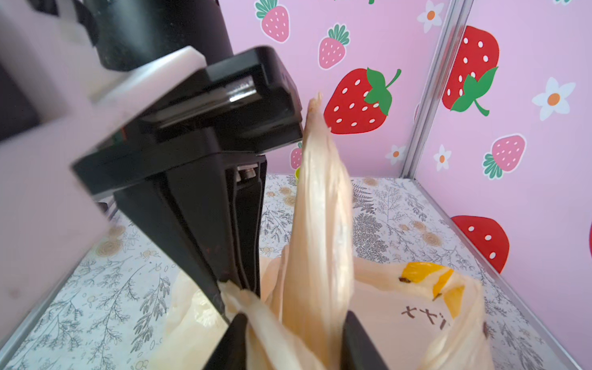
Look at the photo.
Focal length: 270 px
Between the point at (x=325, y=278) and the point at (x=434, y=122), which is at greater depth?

the point at (x=434, y=122)

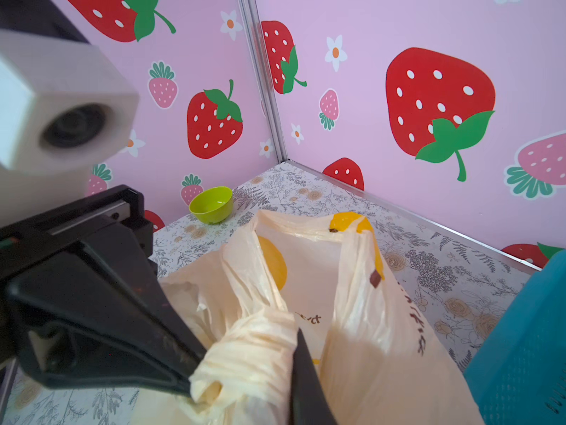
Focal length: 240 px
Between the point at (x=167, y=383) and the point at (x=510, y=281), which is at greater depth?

the point at (x=510, y=281)

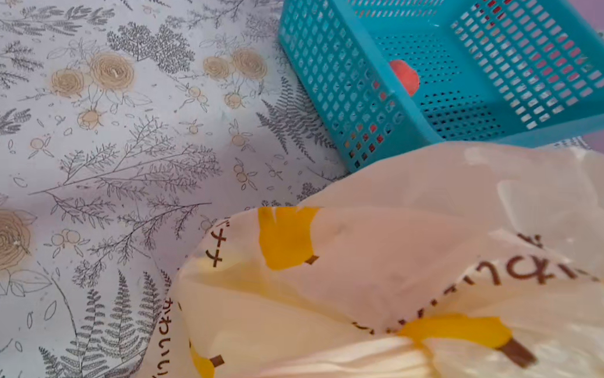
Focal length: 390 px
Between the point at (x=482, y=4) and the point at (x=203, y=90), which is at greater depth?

the point at (x=482, y=4)

